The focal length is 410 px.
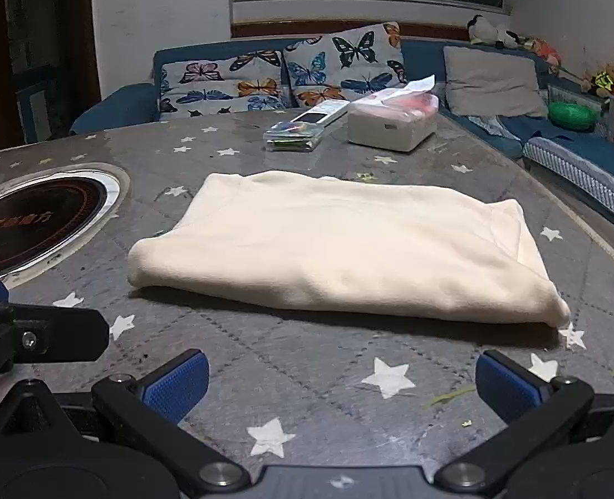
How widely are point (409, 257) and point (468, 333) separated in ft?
0.194

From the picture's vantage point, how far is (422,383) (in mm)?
201

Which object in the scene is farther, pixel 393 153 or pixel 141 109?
pixel 141 109

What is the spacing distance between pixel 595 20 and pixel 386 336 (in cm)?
264.0

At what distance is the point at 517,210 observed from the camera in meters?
0.321

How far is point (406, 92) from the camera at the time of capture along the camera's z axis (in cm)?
49.1

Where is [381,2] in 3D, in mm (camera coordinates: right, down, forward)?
(470, -1665, 2405)

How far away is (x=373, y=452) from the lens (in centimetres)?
17.0

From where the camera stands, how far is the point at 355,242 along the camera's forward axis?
270 millimetres

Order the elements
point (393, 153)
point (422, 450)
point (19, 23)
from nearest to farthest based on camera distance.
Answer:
point (422, 450)
point (393, 153)
point (19, 23)

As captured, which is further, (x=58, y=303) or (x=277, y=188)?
(x=277, y=188)

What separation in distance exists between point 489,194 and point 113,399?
0.391 meters

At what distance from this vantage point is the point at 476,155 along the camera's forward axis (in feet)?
1.607

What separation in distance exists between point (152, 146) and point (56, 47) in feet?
13.432

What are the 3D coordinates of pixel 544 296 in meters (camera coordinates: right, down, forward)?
(0.131, 0.026, 0.202)

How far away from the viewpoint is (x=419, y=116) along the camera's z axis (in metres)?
0.476

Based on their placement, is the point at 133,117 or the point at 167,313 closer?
the point at 167,313

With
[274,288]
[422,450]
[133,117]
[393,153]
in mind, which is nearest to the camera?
[422,450]

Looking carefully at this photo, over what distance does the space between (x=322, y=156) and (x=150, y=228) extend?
22.6cm

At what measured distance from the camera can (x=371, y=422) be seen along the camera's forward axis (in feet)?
0.603

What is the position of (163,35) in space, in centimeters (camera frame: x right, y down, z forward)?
(-81.1, -117.0, 197.2)

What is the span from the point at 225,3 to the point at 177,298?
7.220 feet

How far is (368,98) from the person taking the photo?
0.504 metres
